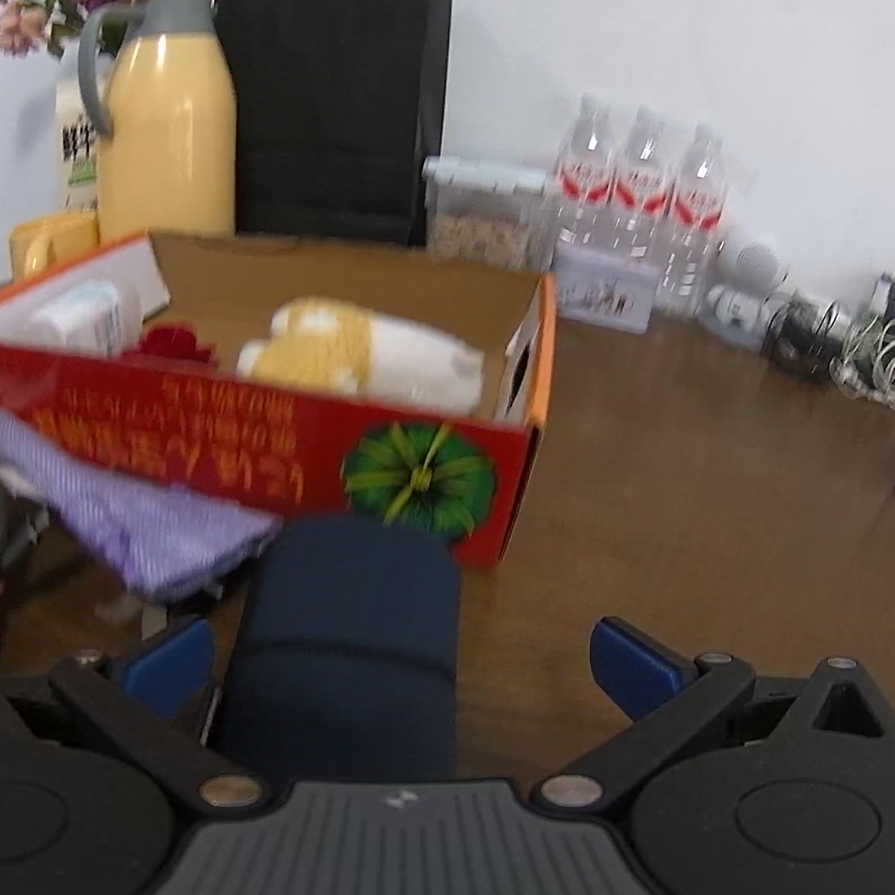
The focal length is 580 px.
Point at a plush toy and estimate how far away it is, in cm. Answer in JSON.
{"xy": [327, 344], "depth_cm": 28.2}
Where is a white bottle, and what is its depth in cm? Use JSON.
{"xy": [686, 239], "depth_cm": 52.5}
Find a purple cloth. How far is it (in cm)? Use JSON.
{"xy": [167, 539], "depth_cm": 18.0}
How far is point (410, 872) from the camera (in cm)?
4.4
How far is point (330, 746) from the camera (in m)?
0.138
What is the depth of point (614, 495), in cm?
29.5
